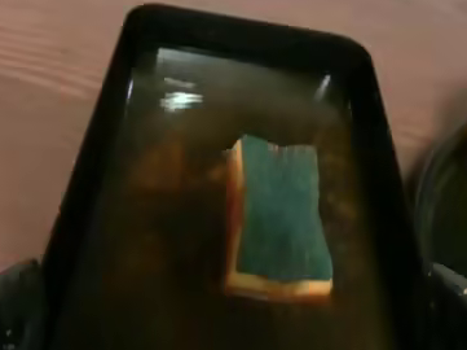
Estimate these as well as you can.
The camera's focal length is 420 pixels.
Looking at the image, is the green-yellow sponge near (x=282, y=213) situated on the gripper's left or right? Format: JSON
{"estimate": "right"}
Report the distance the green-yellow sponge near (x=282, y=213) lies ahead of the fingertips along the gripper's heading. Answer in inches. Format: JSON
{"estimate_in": 4.8}
